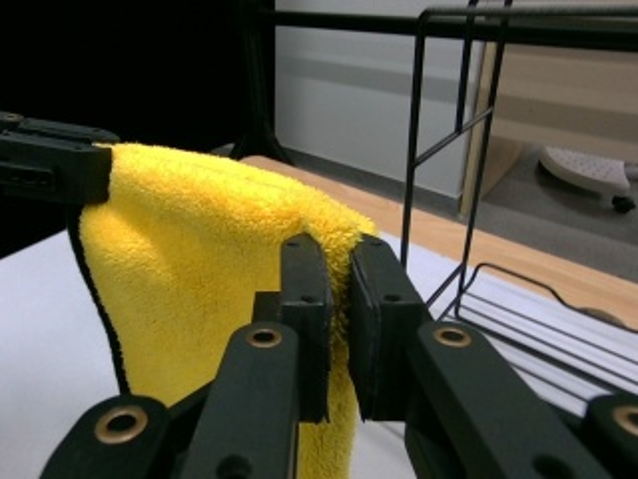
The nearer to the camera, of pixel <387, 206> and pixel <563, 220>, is pixel <387, 206>.
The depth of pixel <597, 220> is one hundred sixty-one centimetres.
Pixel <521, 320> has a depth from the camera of forty centimetres.
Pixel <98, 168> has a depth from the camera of sixteen centimetres.
